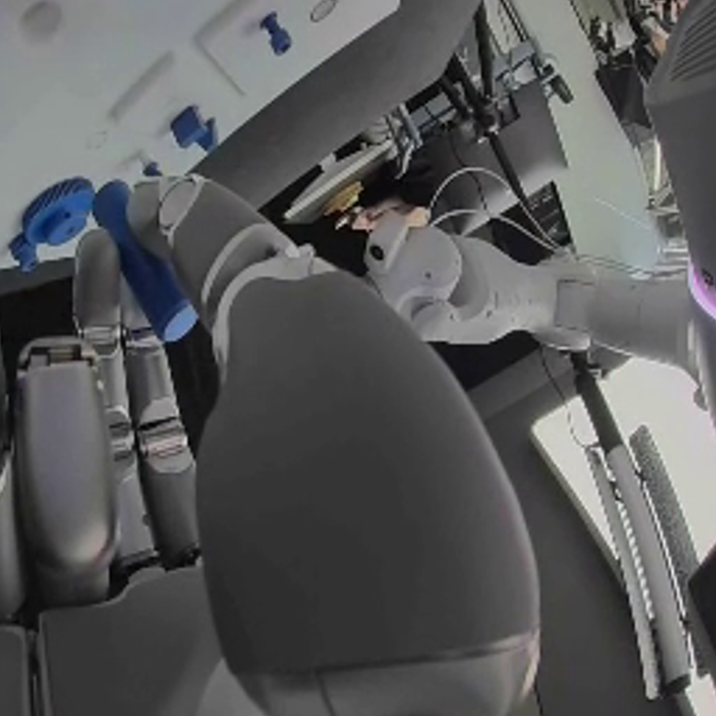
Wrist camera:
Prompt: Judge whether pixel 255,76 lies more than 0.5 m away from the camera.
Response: No

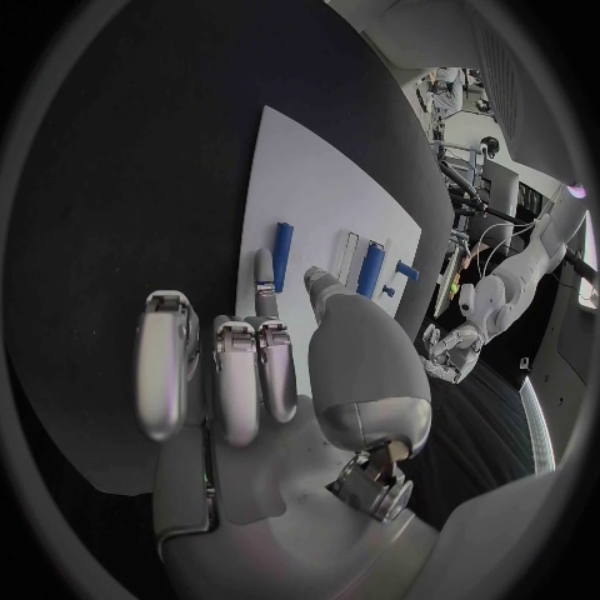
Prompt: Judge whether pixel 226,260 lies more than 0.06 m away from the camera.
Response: Yes

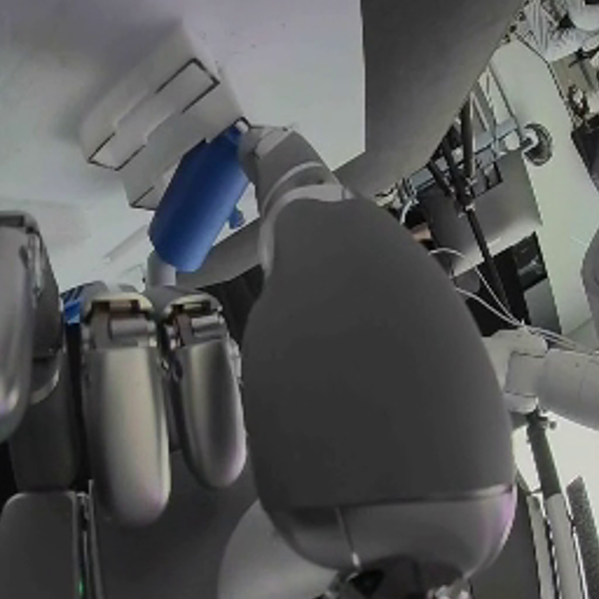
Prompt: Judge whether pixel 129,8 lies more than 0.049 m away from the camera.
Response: Yes

